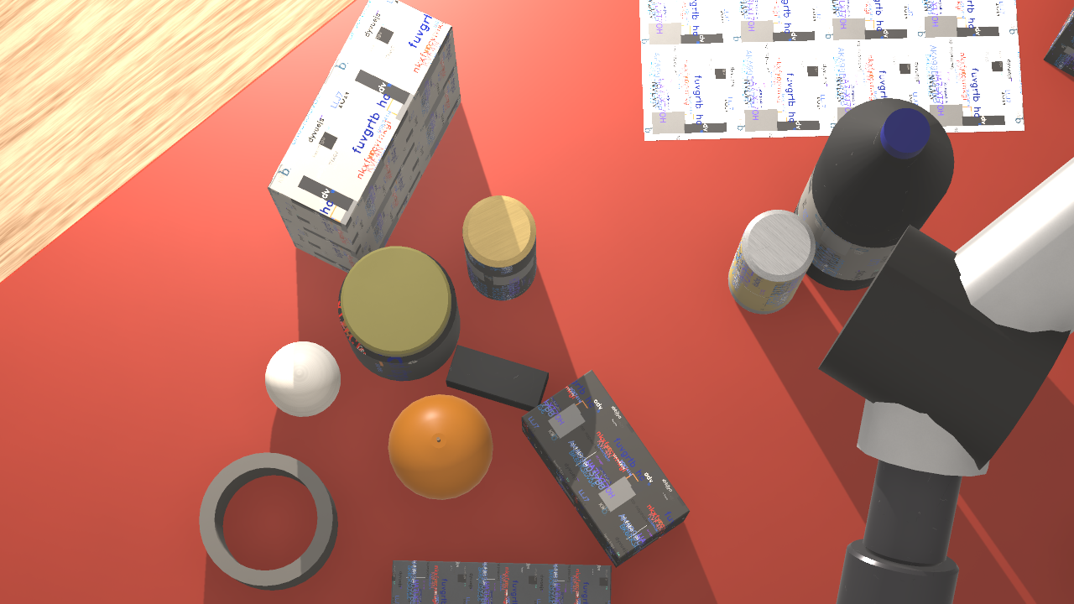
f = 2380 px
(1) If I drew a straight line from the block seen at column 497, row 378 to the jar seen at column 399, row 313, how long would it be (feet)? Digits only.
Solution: 0.4
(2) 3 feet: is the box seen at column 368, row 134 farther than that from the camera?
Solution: yes
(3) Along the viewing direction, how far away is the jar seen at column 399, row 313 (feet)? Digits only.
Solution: 5.6
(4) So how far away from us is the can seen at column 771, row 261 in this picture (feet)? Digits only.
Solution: 5.6
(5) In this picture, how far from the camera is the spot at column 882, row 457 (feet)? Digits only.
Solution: 4.7
